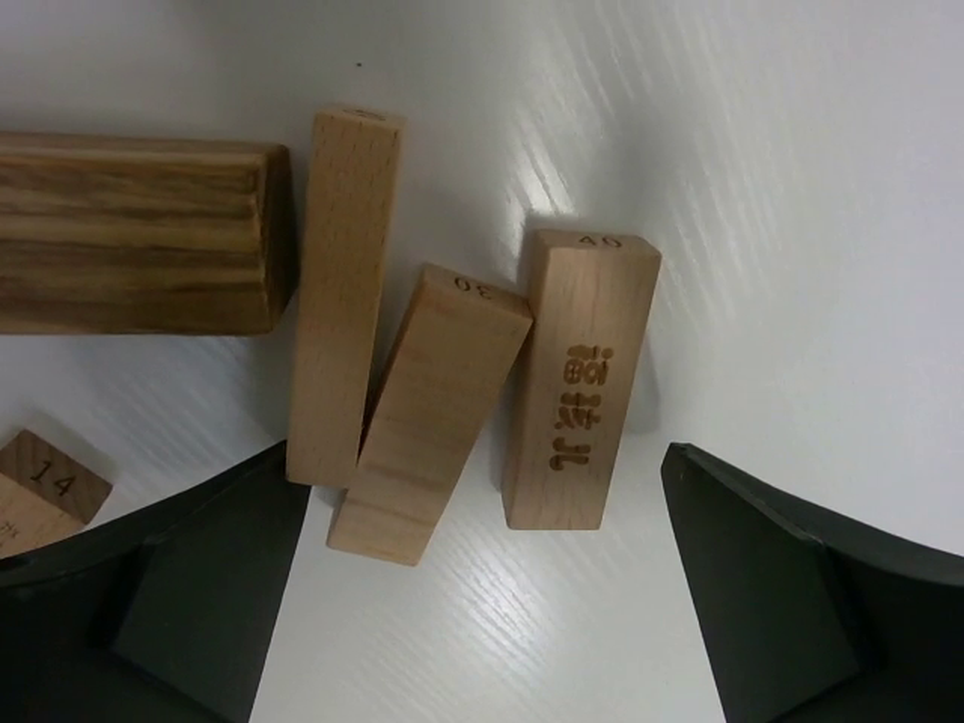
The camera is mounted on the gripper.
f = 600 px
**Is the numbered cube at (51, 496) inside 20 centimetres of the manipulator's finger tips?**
yes

